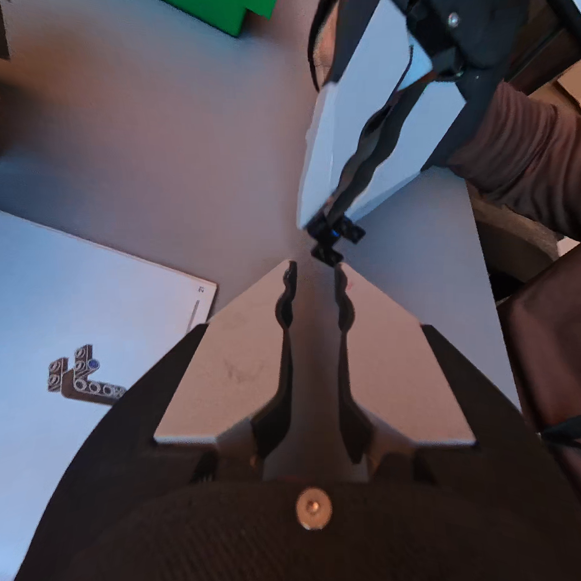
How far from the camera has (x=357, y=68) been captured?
0.132m

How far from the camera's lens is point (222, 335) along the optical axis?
0.093 m

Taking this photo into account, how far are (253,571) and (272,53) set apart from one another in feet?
1.133

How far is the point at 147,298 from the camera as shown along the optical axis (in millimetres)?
148

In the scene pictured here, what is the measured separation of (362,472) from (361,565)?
0.422ft

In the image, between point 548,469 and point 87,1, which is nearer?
point 548,469

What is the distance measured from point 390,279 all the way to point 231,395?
7.08 inches

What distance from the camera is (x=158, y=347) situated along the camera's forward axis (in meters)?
0.142

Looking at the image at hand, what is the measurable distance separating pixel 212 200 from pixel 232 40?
171 millimetres

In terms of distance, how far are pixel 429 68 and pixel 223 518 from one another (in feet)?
0.672

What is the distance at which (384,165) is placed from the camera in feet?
0.487

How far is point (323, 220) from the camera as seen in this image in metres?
0.153

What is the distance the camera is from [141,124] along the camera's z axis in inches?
7.46

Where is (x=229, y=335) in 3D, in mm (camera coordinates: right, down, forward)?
(-18, 13, 92)

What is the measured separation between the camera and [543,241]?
1420 mm

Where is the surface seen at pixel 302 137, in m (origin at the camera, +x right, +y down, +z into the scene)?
(0.011, -0.124, 0.251)

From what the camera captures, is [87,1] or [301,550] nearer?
[301,550]

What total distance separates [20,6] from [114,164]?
0.111 meters

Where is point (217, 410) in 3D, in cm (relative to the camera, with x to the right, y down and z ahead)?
(-1.6, 2.7, 7.1)

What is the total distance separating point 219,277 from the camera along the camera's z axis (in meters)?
0.169
